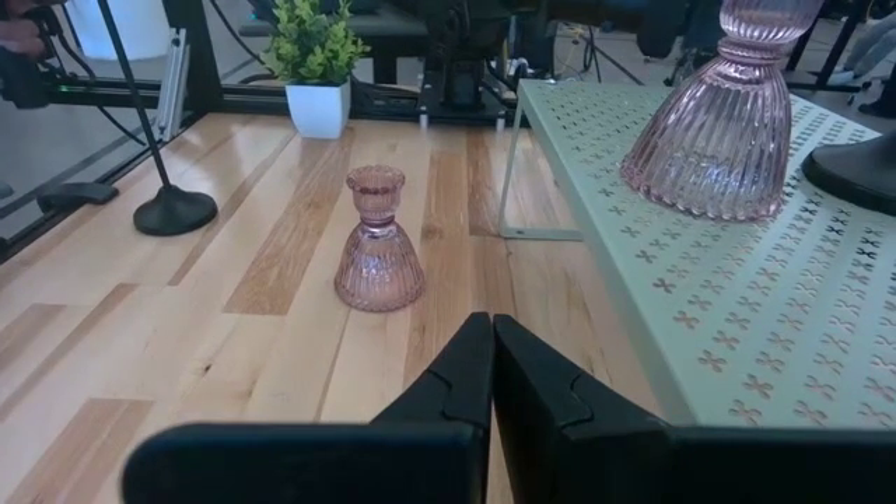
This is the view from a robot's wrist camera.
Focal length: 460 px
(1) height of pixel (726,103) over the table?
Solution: ~17.5 centimeters.
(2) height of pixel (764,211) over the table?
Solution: ~13.7 centimeters.
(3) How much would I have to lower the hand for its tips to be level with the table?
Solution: ~14.7 centimeters.
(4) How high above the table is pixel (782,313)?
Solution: ~13.5 centimeters.
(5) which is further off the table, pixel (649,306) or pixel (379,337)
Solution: Pixel (649,306).
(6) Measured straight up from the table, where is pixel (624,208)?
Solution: ~13.5 centimeters.
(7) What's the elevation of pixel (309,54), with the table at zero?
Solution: ~10.2 centimeters.
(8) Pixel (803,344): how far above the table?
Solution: ~13.6 centimeters.
